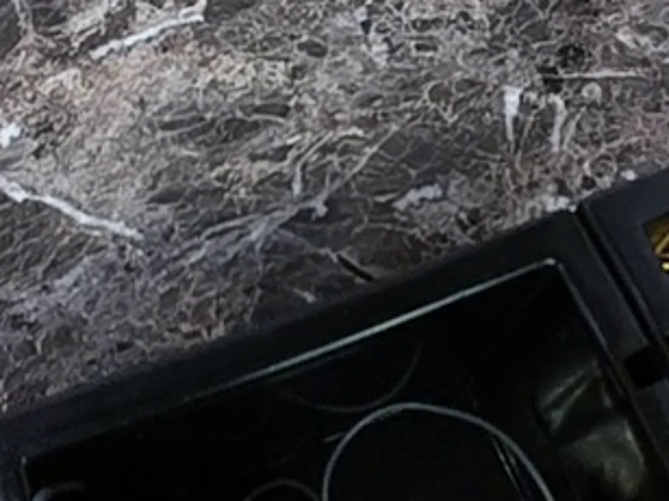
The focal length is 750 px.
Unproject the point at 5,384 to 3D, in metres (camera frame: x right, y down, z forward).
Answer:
(-0.094, 0.038, 0.197)

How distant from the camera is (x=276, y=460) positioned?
0.18 metres

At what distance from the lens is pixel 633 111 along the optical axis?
0.25 m

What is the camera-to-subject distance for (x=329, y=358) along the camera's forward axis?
0.415ft

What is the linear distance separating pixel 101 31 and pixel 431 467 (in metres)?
0.18

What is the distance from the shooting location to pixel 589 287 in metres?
0.13

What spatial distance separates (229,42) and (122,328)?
0.352 feet

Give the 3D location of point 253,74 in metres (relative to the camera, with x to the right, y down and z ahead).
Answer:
(-0.028, -0.059, 0.246)

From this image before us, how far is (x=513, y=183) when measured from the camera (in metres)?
0.23

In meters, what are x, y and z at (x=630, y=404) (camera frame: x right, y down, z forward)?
(0.052, 0.028, 0.123)

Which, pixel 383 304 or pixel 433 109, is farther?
pixel 433 109

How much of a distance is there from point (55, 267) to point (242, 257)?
0.186 ft

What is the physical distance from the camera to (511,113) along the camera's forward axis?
0.24m

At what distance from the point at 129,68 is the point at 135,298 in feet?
0.28

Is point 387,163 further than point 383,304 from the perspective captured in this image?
Yes

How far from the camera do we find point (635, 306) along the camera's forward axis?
0.13 meters

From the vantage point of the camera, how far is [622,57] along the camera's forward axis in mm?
260

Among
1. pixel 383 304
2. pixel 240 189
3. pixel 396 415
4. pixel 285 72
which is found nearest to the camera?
pixel 383 304

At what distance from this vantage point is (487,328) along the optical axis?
0.481 feet

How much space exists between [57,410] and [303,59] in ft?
0.54

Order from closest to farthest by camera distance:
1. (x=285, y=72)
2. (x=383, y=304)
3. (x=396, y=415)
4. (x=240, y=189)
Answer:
(x=383, y=304)
(x=396, y=415)
(x=240, y=189)
(x=285, y=72)

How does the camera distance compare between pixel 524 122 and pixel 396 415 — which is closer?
pixel 396 415
